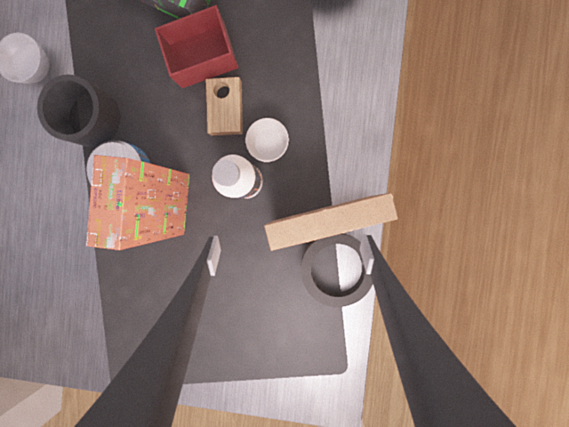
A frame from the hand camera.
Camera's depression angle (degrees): 86 degrees
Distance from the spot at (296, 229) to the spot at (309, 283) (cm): 11.7 cm
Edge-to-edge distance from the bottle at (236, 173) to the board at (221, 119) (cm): 4.5 cm
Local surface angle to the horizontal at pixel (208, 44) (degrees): 0 degrees
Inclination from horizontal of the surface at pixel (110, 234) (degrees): 0 degrees
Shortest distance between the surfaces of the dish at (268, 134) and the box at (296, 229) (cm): 8.4 cm
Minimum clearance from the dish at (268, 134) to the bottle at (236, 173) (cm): 1.0 cm
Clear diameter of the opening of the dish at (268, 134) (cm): 5.9 cm
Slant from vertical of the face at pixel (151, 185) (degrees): 0 degrees
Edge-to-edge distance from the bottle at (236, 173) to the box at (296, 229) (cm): 4.8 cm
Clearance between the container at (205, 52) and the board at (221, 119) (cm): 0.7 cm
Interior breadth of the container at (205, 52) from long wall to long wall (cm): 6.5 cm
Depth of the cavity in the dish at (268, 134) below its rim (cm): 2.5 cm
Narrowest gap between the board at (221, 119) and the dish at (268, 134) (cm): 1.4 cm
